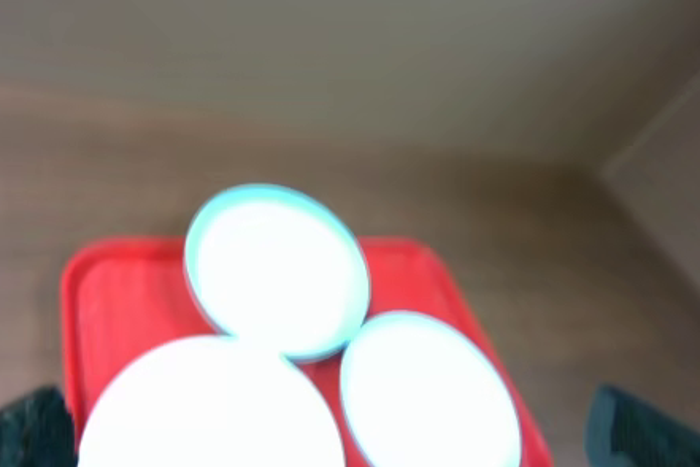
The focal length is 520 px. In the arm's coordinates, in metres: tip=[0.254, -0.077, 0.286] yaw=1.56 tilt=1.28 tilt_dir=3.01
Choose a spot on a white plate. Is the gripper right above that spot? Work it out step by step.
White plate: pixel (210, 437)
Spot straight below the gripper: below the picture
Gap right in the picture ≈ 0.029 m
Gap up in the picture ≈ 0.121 m
Picture right, in the arm's axes = (cos(yaw), sin(yaw)) = (cos(1.56), sin(1.56)) = (0.011, 1.000)
Picture up, in the arm's axes = (-sin(yaw), cos(yaw)) = (-1.000, 0.011)
Move = gap right · picture right + gap up · picture up = 0.029 · (0.011, 1.000) + 0.121 · (-1.000, 0.011) = (-0.121, 0.030) m
Goal = tip + move = (0.254, -0.077) + (-0.121, 0.030) = (0.133, -0.047) m
Length of the move = √((-0.121)² + 0.030²) = 0.125 m
Lined up (within 0.02 m)? 0.125 ≥ 0.02, so no
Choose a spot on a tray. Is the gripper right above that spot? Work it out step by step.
Tray: pixel (129, 310)
Spot straight below the gripper: below the picture
Gap right in the picture ≈ -0.056 m
Gap up in the picture ≈ 0.212 m
Picture right, in the arm's axes = (cos(yaw), sin(yaw)) = (cos(1.56), sin(1.56)) = (0.011, 1.000)
Picture up, in the arm's axes = (-sin(yaw), cos(yaw)) = (-1.000, 0.011)
Move = gap right · picture right + gap up · picture up = -0.056 · (0.011, 1.000) + 0.212 · (-1.000, 0.011) = (-0.213, -0.054) m
Goal = tip + move = (0.254, -0.077) + (-0.213, -0.054) = (0.041, -0.131) m
Length of the move = √((-0.213)² + (-0.054)²) = 0.220 m
Lined up (within 0.02 m)? 0.220 ≥ 0.02, so no
